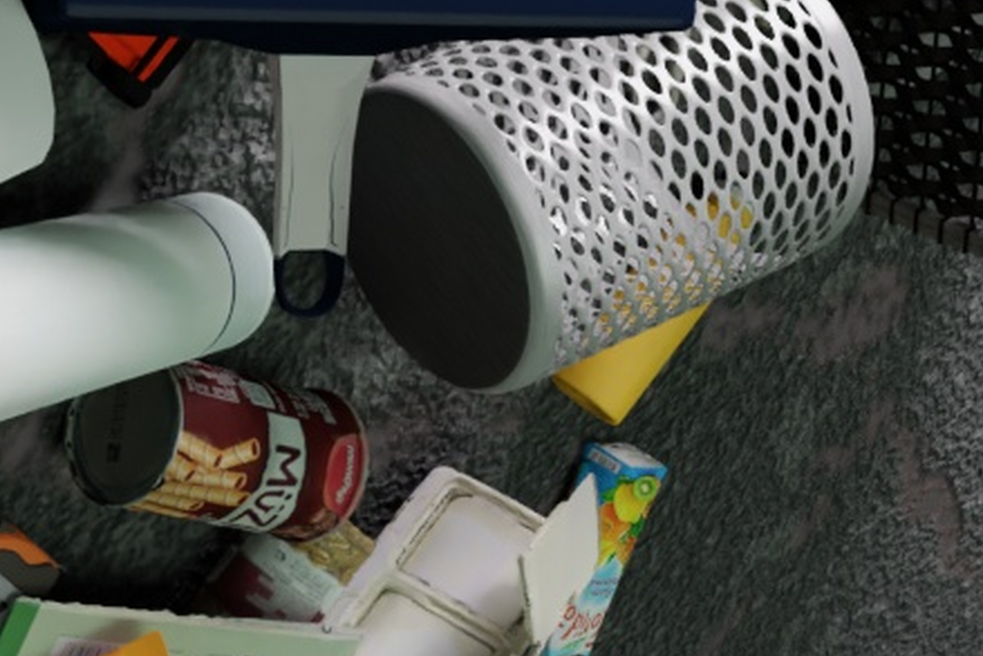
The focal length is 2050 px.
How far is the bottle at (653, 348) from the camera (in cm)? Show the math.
Opposite edges: (751, 209), (577, 406)
True size ~ 13.7 cm
Size in the image = sqrt((751 - 577)**2 + (406 - 209)**2) = 263 px
Distance from the camera = focal length * true size / size in the image = 2050 * 13.7 / 263 = 106.8 cm
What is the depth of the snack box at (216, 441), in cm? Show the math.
Opposite edges: (66, 416), (367, 475)
True size ~ 13.3 cm
Size in the image = sqrt((367 - 66)**2 + (475 - 416)**2) = 307 px
Distance from the camera = focal length * true size / size in the image = 2050 * 13.3 / 307 = 88.8 cm
